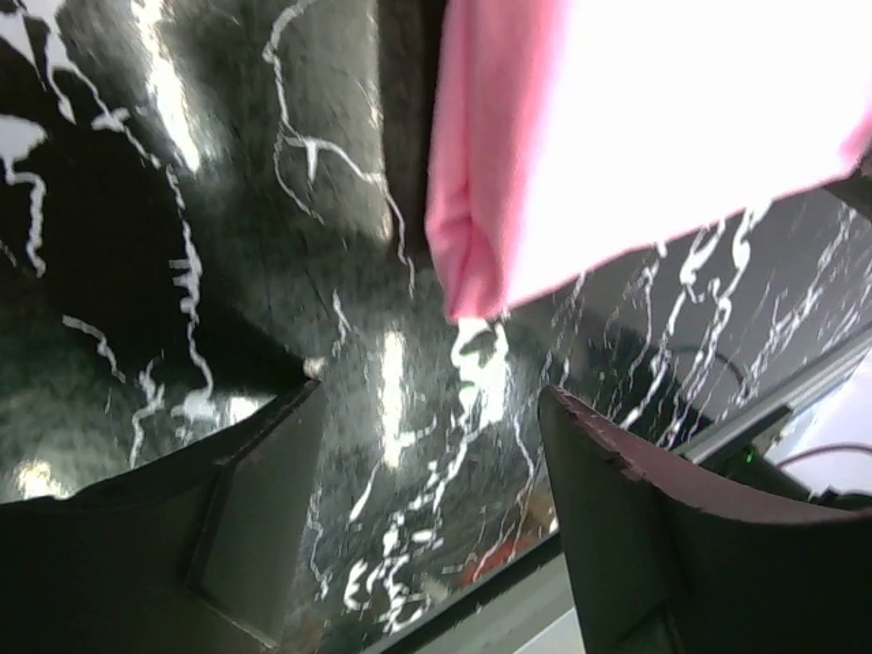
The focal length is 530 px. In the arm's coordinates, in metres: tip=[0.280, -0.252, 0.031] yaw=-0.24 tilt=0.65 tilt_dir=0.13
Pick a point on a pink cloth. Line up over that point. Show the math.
Pink cloth: pixel (604, 128)
Spot straight below the gripper: (390, 359)
Error right in the image ~ 0.043 m
Error up in the image ~ 0.070 m
Image right, in the arm's axes = (cos(yaw), sin(yaw)) = (cos(-0.24), sin(-0.24)) = (0.971, -0.238)
Image up, in the arm's axes = (-sin(yaw), cos(yaw)) = (0.238, 0.971)
Move = error right * image right + error up * image up = 0.043 * (0.971, -0.238) + 0.070 * (0.238, 0.971) = (0.058, 0.058) m
New position = tip + move = (0.280, -0.252) + (0.058, 0.058) = (0.338, -0.194) m
Length of the move = sqrt(0.058**2 + 0.058**2) = 0.082 m
Lined up to begin with (within 0.02 m)? 0.082 >= 0.02, so no
